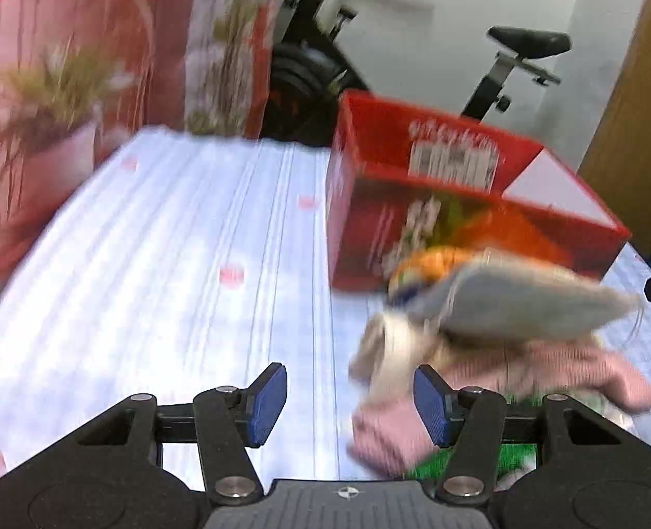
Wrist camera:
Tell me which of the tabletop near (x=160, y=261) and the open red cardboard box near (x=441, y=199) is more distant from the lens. the tabletop
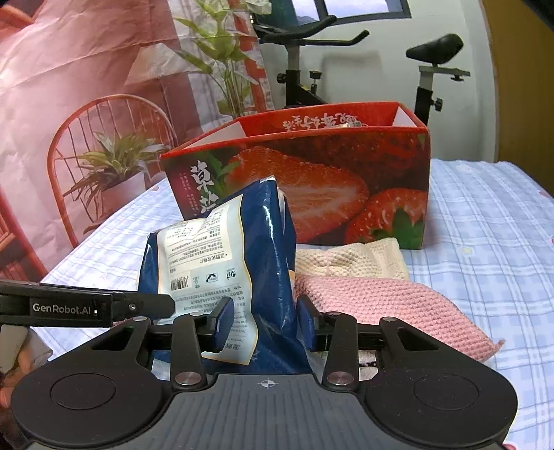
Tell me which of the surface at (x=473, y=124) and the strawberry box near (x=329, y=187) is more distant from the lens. the surface at (x=473, y=124)
